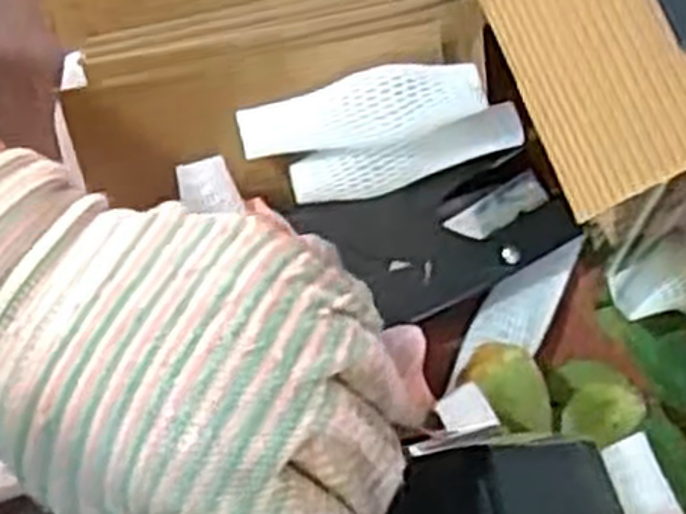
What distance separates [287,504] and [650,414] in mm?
214

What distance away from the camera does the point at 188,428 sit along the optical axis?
0.736 feet

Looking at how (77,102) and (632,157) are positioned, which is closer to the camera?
(632,157)

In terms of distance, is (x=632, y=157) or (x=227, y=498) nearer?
(x=227, y=498)

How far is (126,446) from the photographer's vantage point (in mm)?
228

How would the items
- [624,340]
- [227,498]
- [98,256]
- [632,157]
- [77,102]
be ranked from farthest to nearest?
[624,340], [77,102], [632,157], [98,256], [227,498]

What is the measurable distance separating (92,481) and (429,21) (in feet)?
0.73

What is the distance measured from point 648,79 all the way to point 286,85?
135 millimetres

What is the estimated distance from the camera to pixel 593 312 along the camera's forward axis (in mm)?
437

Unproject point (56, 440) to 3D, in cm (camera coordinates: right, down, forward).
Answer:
(-6.2, 3.9, 23.7)

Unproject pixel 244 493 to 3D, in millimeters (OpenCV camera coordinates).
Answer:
(-21, 49, 230)

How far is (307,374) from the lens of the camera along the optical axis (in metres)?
0.24

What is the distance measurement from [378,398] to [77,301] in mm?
72

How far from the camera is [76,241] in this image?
10.28 inches

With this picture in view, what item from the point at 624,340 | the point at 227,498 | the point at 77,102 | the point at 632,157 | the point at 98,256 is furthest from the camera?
the point at 624,340

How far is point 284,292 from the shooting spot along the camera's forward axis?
0.24 metres

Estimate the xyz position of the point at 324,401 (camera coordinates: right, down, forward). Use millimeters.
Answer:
(-4, 31, 238)

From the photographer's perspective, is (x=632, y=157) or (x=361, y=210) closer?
(x=632, y=157)

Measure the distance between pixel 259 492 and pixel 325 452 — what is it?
0.056 ft

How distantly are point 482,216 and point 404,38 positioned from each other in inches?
2.94

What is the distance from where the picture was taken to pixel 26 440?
24.4cm

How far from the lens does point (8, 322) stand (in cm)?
24.8

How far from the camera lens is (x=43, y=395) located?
0.780 ft
